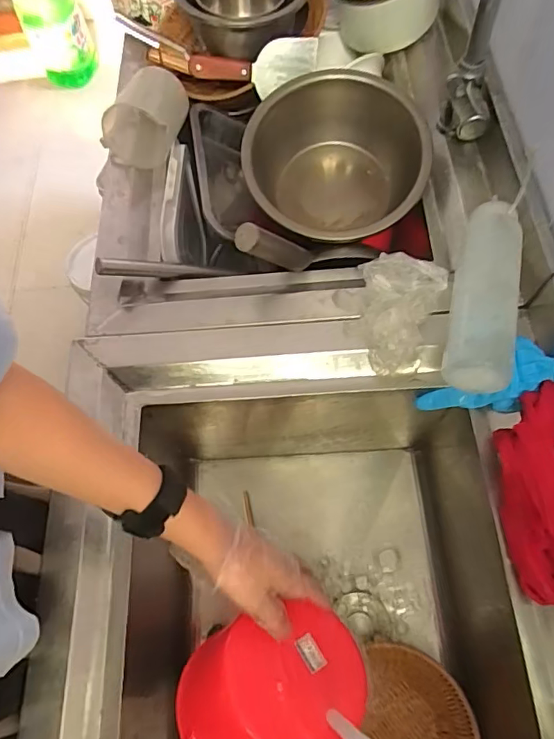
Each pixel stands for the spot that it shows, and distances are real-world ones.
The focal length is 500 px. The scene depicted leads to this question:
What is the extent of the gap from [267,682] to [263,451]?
362 millimetres

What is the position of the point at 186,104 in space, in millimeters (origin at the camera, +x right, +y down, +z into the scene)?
(-139, -405, 766)

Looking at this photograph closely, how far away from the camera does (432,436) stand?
28.20 inches

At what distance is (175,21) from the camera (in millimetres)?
811

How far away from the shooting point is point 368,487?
766mm

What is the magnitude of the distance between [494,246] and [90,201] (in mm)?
1718

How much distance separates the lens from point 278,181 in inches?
30.90

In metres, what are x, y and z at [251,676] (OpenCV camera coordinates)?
(-0.022, 0.269, 0.433)

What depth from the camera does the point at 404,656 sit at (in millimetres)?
626

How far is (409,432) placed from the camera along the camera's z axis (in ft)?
2.36

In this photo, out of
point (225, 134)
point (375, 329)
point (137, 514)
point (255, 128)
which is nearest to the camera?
point (137, 514)

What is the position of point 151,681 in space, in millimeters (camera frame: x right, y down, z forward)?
(-175, 435, 692)

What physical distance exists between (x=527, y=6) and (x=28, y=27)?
1936 millimetres

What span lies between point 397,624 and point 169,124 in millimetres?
816

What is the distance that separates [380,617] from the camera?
0.69 metres

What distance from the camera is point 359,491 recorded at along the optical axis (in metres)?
0.77

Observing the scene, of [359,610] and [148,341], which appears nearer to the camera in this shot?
[148,341]

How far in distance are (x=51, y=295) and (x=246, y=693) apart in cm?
146.9

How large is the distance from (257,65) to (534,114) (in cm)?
39.6

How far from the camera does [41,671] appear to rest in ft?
1.49

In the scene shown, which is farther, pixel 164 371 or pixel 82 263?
pixel 82 263

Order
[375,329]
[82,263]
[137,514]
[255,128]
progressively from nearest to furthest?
1. [137,514]
2. [375,329]
3. [255,128]
4. [82,263]

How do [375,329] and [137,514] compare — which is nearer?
[137,514]
